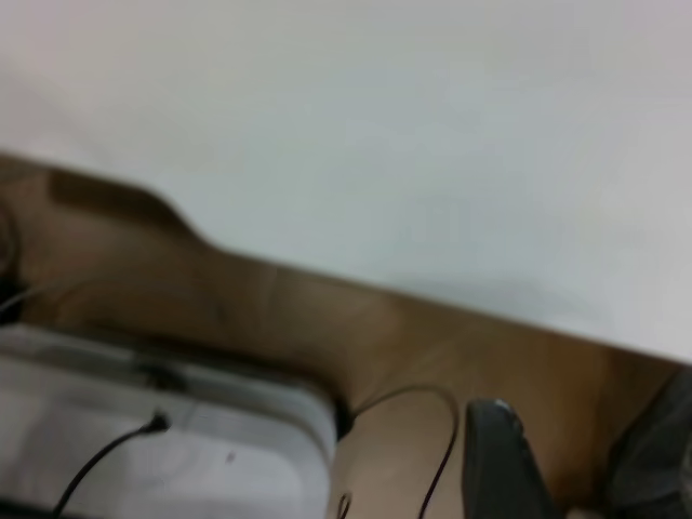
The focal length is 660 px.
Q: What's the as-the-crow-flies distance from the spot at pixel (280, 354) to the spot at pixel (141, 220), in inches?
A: 11.8 in.
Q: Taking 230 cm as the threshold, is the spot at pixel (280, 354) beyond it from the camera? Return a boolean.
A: False
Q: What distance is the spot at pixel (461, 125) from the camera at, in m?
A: 0.399 m.
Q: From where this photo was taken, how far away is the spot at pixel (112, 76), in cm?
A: 41.3 cm.
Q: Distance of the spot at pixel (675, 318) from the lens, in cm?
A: 39.3 cm.
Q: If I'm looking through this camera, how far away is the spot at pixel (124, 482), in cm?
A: 64.8 cm.
